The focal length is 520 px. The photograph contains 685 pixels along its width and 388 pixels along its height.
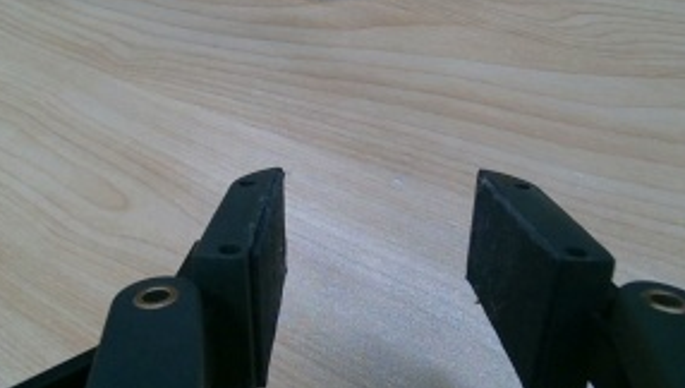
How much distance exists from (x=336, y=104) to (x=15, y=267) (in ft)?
0.380

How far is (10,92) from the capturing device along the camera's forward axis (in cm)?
20.9

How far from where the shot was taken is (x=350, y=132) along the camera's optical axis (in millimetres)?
179

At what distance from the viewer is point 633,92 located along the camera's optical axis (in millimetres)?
181

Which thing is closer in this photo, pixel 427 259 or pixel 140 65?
pixel 427 259

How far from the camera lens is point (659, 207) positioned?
15.1 centimetres

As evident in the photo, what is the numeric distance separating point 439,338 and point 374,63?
0.112 m

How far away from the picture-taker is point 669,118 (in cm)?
17.2

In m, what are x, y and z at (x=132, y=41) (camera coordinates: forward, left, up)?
(0.224, 0.091, 0.066)

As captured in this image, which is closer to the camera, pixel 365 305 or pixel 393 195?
pixel 365 305

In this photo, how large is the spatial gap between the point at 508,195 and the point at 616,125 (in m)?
0.105

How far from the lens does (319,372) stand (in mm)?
129

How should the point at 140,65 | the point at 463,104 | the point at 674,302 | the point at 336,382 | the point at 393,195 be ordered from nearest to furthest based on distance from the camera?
the point at 674,302, the point at 336,382, the point at 393,195, the point at 463,104, the point at 140,65

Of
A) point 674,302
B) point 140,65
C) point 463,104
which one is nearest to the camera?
point 674,302

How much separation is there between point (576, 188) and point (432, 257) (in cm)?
5.1

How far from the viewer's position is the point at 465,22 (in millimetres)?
213

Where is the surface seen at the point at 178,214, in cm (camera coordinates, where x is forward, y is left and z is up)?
(16.3, 5.1, -0.6)

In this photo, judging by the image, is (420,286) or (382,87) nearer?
(420,286)

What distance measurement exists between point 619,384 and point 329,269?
8.9 centimetres

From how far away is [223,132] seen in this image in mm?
184

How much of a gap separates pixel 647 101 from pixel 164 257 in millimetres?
166

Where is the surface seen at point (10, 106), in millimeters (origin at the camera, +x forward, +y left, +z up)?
(204, 131, 35)

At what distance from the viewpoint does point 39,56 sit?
0.223 m
